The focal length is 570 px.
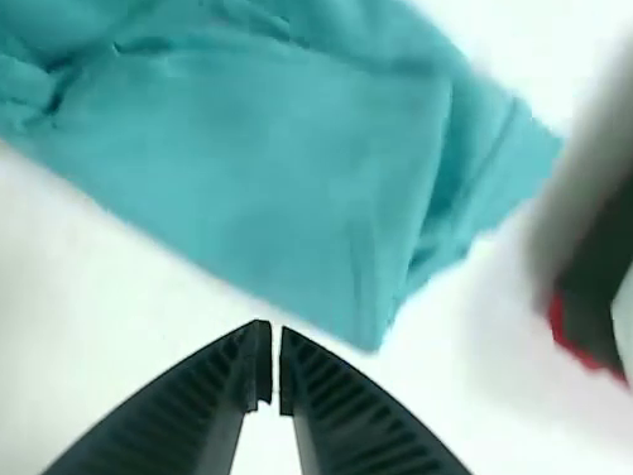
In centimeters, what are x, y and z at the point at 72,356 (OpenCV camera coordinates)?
(-9.7, 4.7, 22.2)

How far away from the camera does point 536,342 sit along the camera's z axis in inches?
9.56

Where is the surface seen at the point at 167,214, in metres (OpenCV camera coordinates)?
(-0.056, -0.009, 0.215)

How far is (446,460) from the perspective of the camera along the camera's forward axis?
0.287 feet

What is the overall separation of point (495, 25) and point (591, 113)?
5.2 centimetres

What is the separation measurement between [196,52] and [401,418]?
6.19 inches

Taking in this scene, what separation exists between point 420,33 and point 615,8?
7.6cm

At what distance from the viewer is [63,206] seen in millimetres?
212

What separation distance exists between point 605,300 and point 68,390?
20.6cm

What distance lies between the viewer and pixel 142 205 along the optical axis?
0.213 m

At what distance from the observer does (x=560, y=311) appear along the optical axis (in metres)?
0.231

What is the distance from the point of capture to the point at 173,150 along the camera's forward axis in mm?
209

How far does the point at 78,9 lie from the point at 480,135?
151 mm

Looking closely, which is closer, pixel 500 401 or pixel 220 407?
pixel 220 407

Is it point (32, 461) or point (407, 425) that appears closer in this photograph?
point (407, 425)

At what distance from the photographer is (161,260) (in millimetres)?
220

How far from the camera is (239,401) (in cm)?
11.5

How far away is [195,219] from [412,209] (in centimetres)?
8.3

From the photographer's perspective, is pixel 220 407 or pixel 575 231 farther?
pixel 575 231

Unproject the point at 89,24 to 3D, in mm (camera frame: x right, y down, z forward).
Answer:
(-80, -75, 202)

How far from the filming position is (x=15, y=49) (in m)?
0.201
